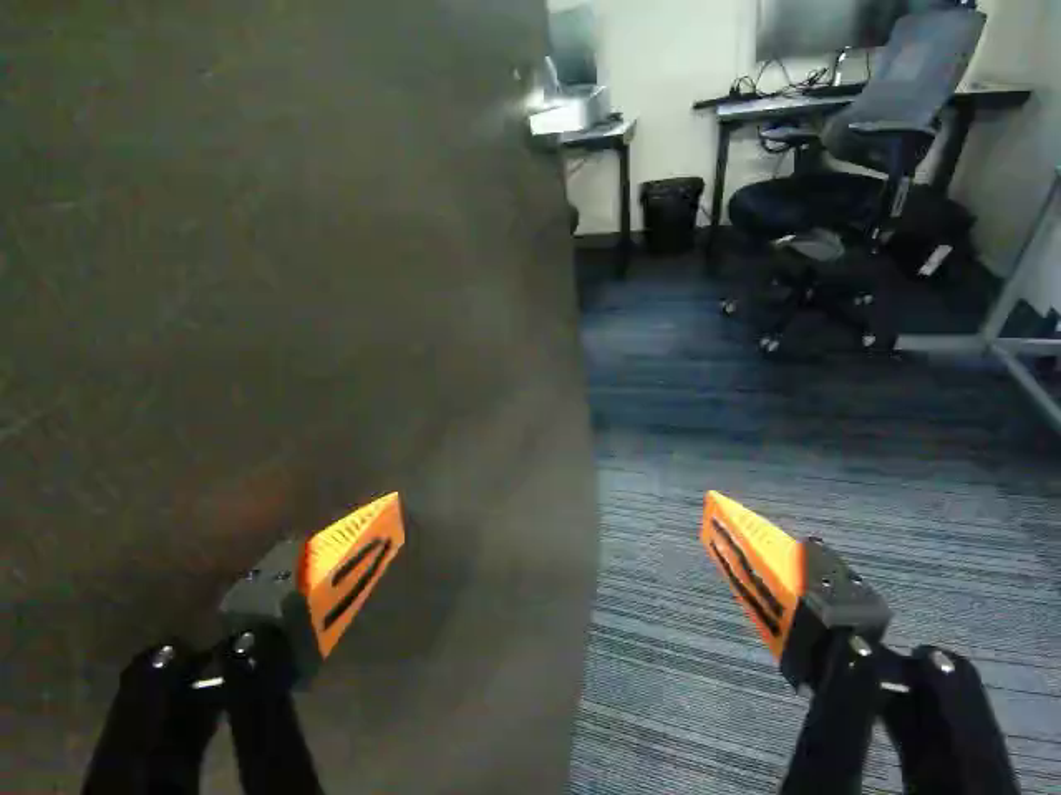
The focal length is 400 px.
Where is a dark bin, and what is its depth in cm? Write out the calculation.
Position in the image: (668, 202)
Edges: (644, 215), (695, 215)
Span in pixels = 695 - 644 = 51 px
Actual span ≈ 31.6 cm
Depth = focal length · actual span / span in pixels = 400 · 31.6 / 51 = 247.8 cm
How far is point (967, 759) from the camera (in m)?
0.08
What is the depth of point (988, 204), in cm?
175.7
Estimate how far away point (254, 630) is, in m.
0.11
